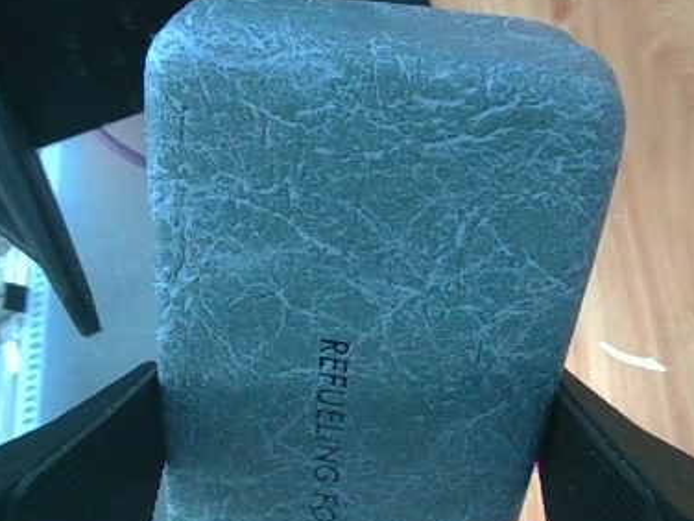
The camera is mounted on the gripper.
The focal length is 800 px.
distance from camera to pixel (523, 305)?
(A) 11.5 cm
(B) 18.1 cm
A
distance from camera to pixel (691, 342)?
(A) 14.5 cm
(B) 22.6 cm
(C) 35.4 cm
C
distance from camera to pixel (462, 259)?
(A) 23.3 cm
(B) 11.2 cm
B
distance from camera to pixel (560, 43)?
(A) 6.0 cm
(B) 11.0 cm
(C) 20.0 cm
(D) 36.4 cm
B
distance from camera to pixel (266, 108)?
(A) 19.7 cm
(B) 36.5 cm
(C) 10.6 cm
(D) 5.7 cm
C
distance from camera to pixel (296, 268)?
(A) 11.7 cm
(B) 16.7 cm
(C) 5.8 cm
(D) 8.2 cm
A
